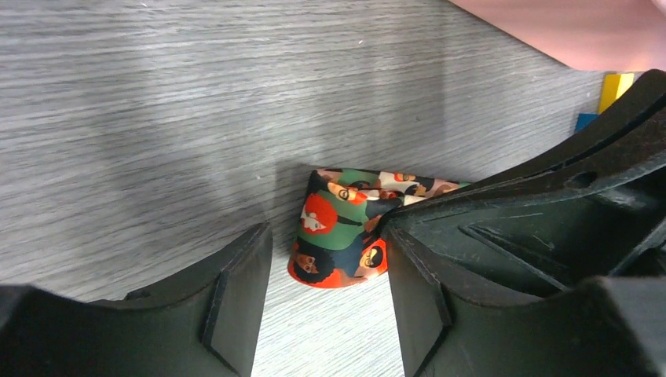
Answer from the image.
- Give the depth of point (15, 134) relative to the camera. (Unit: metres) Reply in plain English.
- Point (15, 134) appears at a camera distance of 0.099 m.
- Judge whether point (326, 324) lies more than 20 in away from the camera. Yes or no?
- no
